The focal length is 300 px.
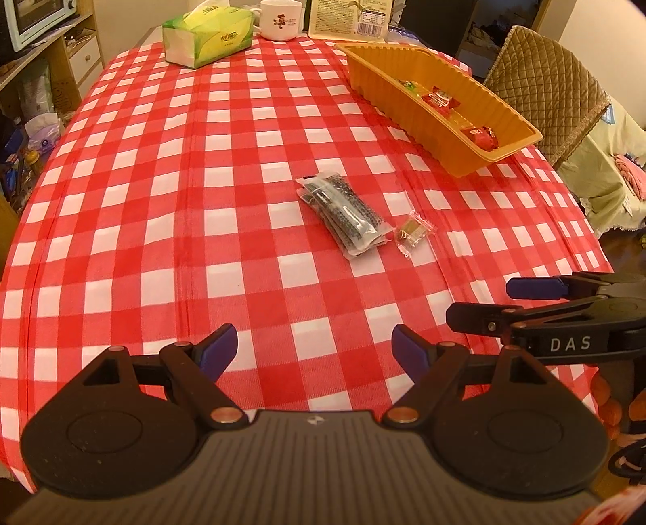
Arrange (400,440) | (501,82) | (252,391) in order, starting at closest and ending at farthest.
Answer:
(400,440) → (252,391) → (501,82)

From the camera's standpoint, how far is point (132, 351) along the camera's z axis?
0.181 metres

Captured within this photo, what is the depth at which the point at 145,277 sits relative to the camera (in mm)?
211

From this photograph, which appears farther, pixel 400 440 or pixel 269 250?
pixel 269 250

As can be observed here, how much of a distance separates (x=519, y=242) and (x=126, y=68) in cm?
69.5

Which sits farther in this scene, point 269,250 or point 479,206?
point 479,206

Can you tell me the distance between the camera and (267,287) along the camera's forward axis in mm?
223

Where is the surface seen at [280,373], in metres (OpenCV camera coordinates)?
(-0.024, 0.079, 0.192)

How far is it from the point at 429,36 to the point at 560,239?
99.9 centimetres

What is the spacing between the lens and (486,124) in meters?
0.395

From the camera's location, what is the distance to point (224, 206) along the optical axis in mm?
257

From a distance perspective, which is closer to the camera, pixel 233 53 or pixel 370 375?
pixel 370 375

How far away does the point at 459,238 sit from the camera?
275 millimetres

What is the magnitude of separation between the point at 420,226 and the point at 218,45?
430 mm

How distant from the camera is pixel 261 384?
18.6cm

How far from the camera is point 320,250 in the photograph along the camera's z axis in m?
0.247

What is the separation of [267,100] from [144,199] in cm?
21.0

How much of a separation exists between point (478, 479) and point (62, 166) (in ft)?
1.424

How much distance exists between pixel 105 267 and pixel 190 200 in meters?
0.099

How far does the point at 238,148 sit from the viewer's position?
0.987 ft

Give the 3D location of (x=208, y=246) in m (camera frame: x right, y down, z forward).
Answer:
(-0.086, -0.008, 0.234)

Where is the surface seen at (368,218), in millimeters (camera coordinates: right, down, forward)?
(44, -31, 246)

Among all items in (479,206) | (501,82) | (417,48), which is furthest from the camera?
(501,82)
